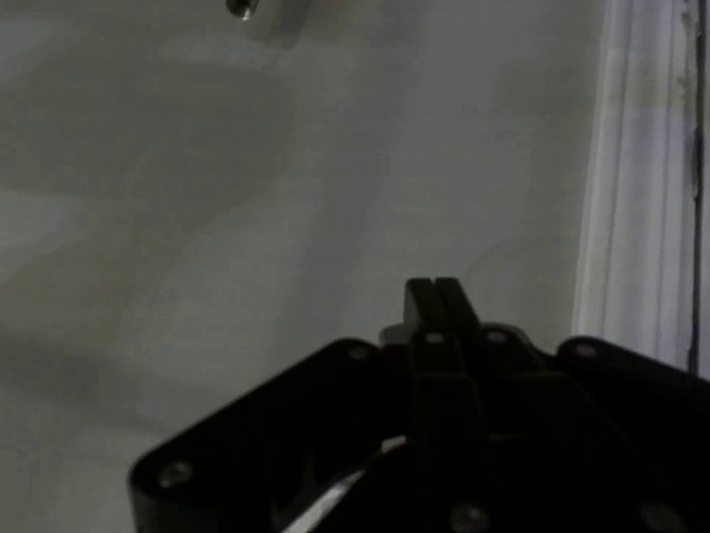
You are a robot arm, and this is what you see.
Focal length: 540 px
Determine whether pixel column 9, row 102 is positioned farther from the camera than the wall @ column 217, row 296.
=> yes
From where this photo was taken, how far away is pixel column 364, row 132 (cm)?
=> 38.8 cm
How far is pixel column 100, row 173 located from the wall @ column 217, row 296 (cm)?
=> 13.4 cm
What is the direct line distance between pixel column 455, row 41 and pixel column 570, row 89 (cm)?
=> 8.9 cm
i need the depth for pixel column 153, row 266
Measure in cm.
=> 36.6 cm
Depth to pixel column 166, row 86, please. Measure in cm.
=> 41.2 cm
How far is pixel column 455, row 41 from me, looking through this camera (cm)?
=> 40.3 cm
What's the range from the camera to pixel column 100, row 173 (cm)?
=> 39.2 cm
